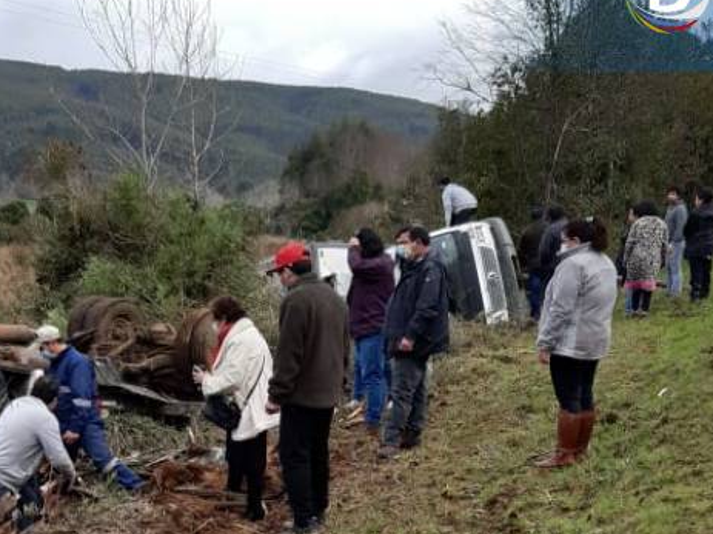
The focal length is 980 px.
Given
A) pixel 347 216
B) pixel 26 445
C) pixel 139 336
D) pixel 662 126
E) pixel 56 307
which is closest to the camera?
pixel 26 445

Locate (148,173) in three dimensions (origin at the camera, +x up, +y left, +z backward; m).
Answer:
(1.45, 3.21, -15.10)

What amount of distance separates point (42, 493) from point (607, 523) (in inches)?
137

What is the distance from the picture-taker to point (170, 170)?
1619cm

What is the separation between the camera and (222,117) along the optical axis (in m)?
18.7

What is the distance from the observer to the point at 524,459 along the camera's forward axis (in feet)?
22.7

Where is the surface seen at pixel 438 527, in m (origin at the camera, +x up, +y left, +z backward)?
(-1.51, -0.47, -5.68)

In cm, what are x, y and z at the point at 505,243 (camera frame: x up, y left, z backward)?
(29, -188, -1264)

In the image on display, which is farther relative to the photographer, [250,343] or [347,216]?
[347,216]

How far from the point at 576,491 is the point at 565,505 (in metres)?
0.26

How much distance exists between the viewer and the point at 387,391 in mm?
9564

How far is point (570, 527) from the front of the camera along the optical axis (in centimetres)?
535

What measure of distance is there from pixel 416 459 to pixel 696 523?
8.51 ft

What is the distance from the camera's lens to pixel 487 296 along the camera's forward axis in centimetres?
1249

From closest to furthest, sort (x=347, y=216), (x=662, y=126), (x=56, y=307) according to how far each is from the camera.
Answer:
(x=56, y=307) → (x=662, y=126) → (x=347, y=216)

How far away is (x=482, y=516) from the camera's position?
229 inches

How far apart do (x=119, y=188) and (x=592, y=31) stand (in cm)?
1061

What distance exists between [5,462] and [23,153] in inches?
704

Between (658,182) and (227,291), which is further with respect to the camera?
(658,182)

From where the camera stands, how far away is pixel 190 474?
23.7 ft

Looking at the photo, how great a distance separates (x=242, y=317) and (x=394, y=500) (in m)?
1.55

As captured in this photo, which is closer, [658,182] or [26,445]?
[26,445]

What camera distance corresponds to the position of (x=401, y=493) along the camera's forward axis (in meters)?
6.51
